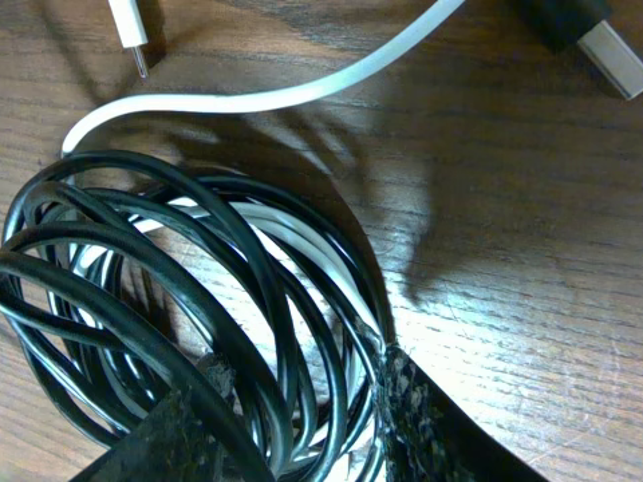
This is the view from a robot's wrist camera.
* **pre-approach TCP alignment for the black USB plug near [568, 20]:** right 4.8 centimeters, then up 7.5 centimeters
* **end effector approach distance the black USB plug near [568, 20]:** 1.2 centimeters
